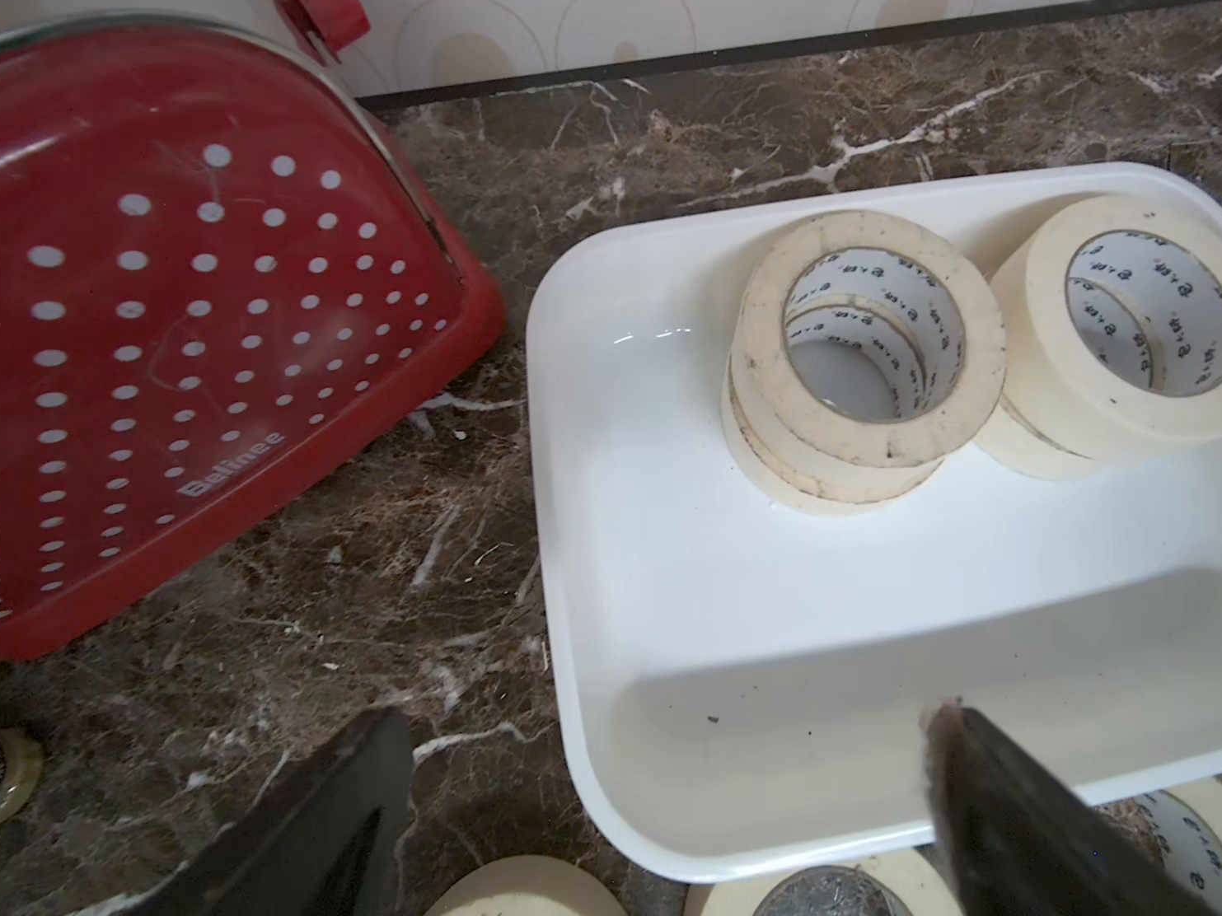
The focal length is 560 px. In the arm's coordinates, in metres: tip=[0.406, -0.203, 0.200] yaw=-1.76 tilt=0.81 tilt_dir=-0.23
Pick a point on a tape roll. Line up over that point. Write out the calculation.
Tape roll: at (1137, 310)
Where the gripper would land: (652, 665)
Error right in the picture ~ 0.255 m
Error up in the picture ~ 0.166 m
Picture right, in the arm's axes = (cos(yaw), sin(yaw)) = (cos(-1.76), sin(-1.76)) = (-0.188, -0.982)
Picture up, in the arm's axes = (-sin(yaw), cos(yaw)) = (0.982, -0.188)
Move = error right * picture right + error up * picture up = 0.255 * (-0.188, -0.982) + 0.166 * (0.982, -0.188) = (0.115, -0.282) m
Goal = tip + move = (0.406, -0.203) + (0.115, -0.282) = (0.521, -0.485) m
Distance to move = sqrt(0.115**2 + (-0.282)**2) = 0.305 m
Lined up before the move (within 0.02 m)? 0.305 >= 0.02, so no
